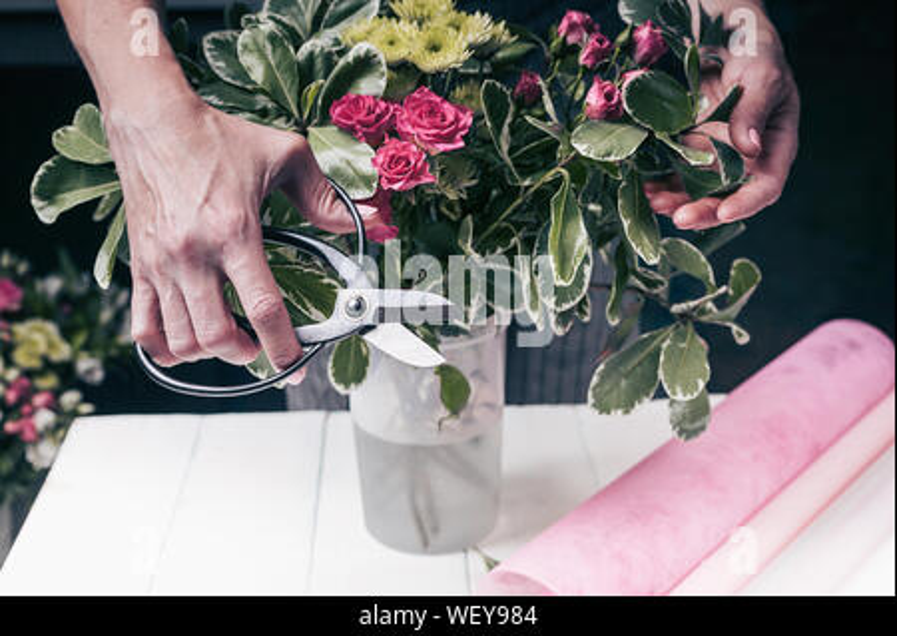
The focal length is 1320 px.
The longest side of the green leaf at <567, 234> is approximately 58 millimetres.
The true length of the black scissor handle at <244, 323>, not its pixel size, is 129 millimetres.
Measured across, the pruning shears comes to 81 millimetres.
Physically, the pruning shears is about 161 millimetres in length.
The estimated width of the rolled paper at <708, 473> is 67 millimetres.
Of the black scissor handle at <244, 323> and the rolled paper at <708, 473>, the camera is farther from the rolled paper.
